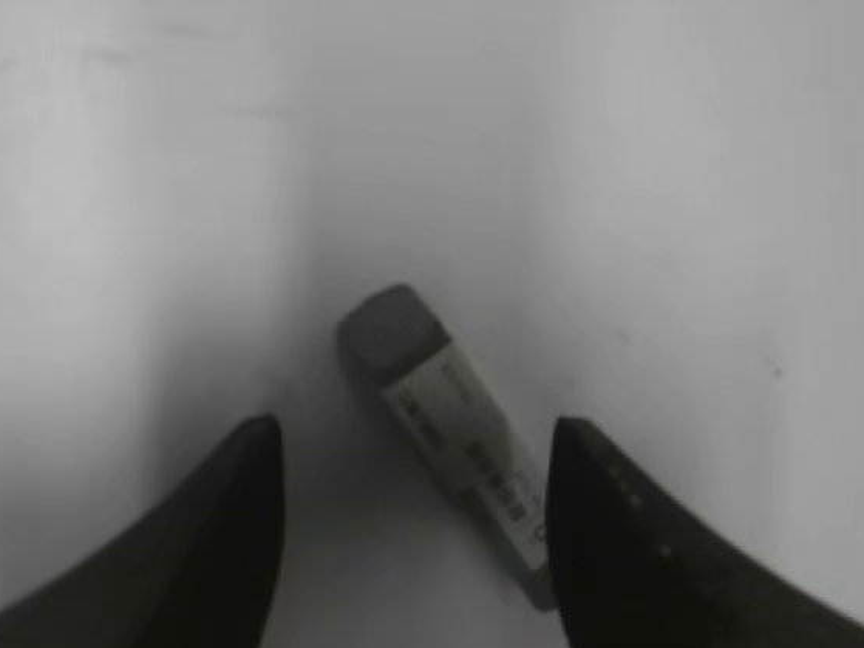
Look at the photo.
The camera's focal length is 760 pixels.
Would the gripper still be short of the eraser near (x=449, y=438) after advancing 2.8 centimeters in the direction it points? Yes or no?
no
